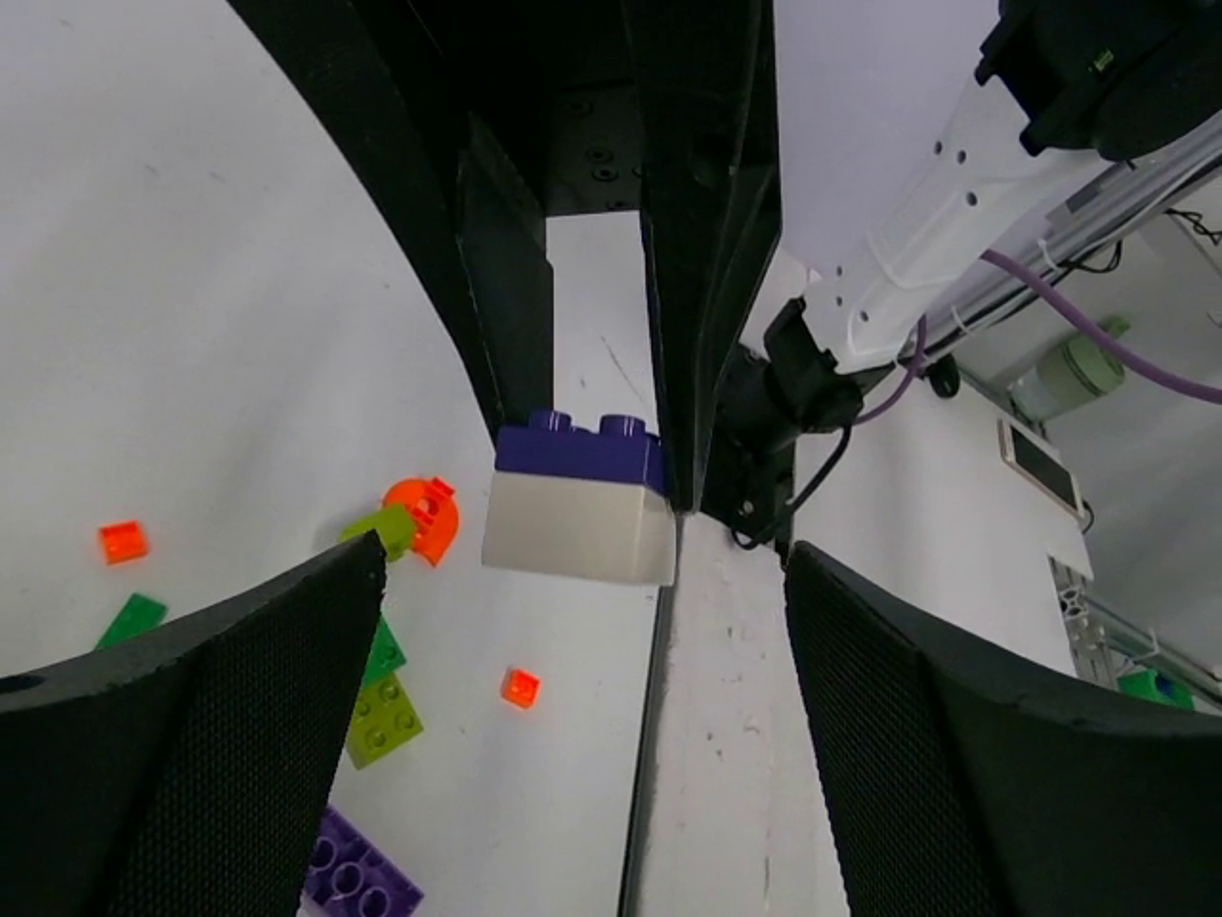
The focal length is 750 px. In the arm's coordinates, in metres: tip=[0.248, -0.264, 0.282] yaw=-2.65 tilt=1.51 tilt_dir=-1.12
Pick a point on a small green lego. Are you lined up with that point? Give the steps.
Small green lego: at (392, 520)
Spot straight below the gripper: (578, 552)
Error right in the picture ~ 0.011 m (measured parallel to the ground, though from here the point appears left of the landing spot)
Error up in the picture ~ 0.131 m
Picture right, in the arm's axes = (cos(yaw), sin(yaw)) = (cos(-2.65), sin(-2.65)) = (-0.882, -0.472)
Picture up, in the arm's axes = (-sin(yaw), cos(yaw)) = (0.472, -0.882)
Move = error right * picture right + error up * picture up = 0.011 * (-0.882, -0.472) + 0.131 * (0.472, -0.882) = (0.052, -0.121) m
New position = tip + move = (0.248, -0.264) + (0.052, -0.121) = (0.300, -0.385) m
Length of the move = sqrt(0.052**2 + (-0.121)**2) = 0.132 m
Lined up (within 0.02 m)? 0.132 >= 0.02, so no
